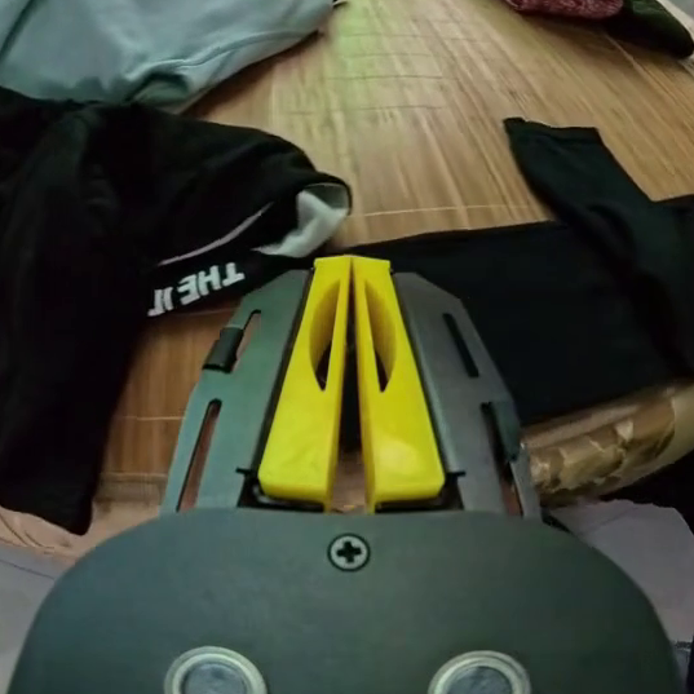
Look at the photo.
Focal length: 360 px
| farther of the spot at pixel (398, 202) and the spot at pixel (104, 110) | spot at pixel (398, 202) |
| the spot at pixel (367, 54) depth (centimeters) | 36.0 |
| distance from camera to the spot at pixel (601, 73) (centimeters) | 39.6 |
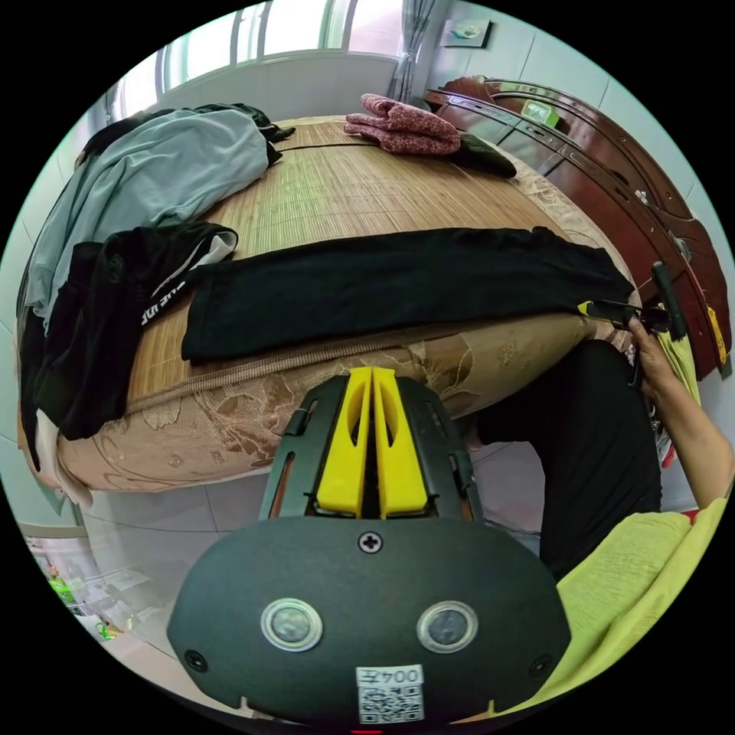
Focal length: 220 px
| farther of the spot at pixel (521, 252) and the spot at pixel (292, 285) | spot at pixel (521, 252) |
| the spot at pixel (369, 240) depth (centimeters) | 26.6 |
| distance from camera to the spot at pixel (262, 372) (centimeters) | 19.5 |
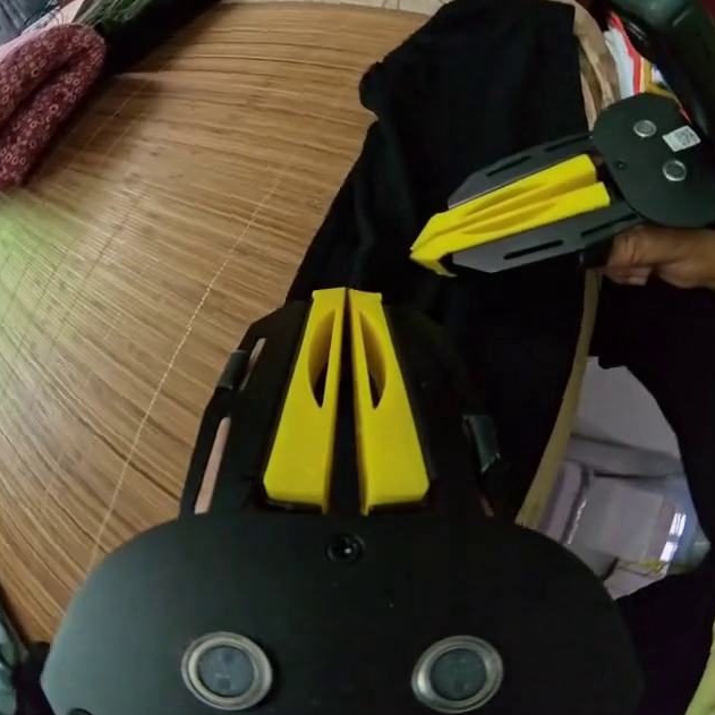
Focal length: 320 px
| farther of the spot at pixel (451, 244) and the spot at pixel (202, 129) | spot at pixel (202, 129) |
| the spot at pixel (100, 467) depth (centimeters) | 20.7 |
| distance from camera to the spot at pixel (176, 182) (centimeters) | 25.2 |
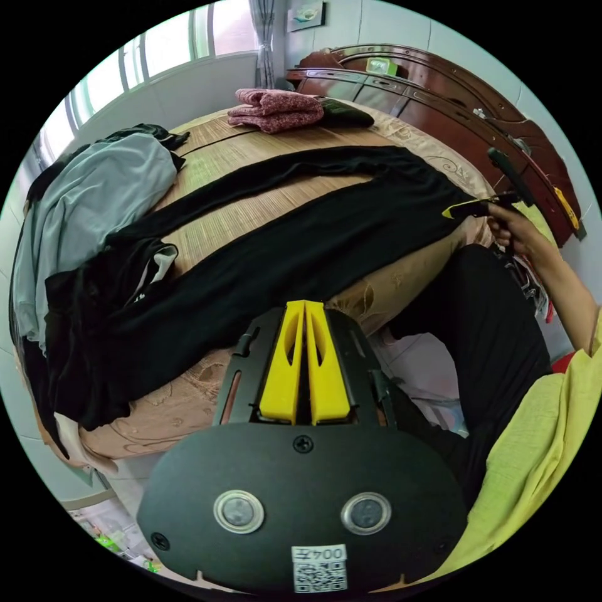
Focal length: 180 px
| farther of the spot at pixel (342, 148) and the spot at pixel (217, 264) | spot at pixel (342, 148) |
| the spot at pixel (189, 187) depth (centimeters) | 36.4 |
| distance from camera to the spot at pixel (412, 233) (centimeters) | 28.9 |
